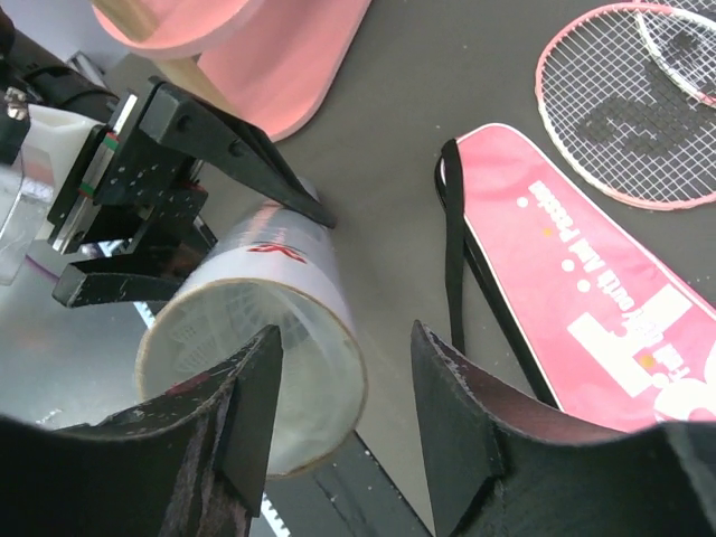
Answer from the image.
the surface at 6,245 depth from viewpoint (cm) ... 14
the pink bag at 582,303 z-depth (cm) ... 42
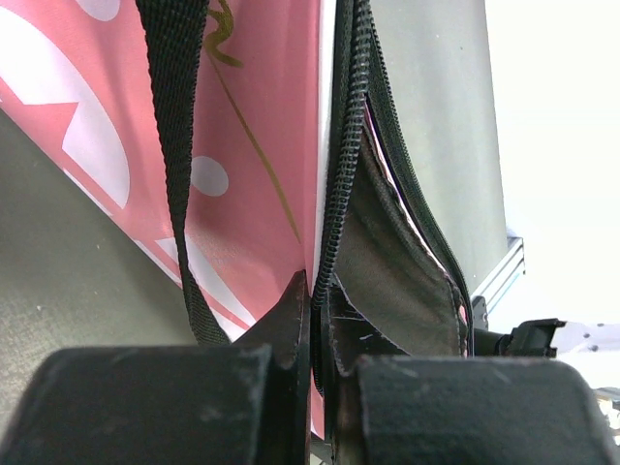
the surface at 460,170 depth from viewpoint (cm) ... 55
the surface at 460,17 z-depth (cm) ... 53
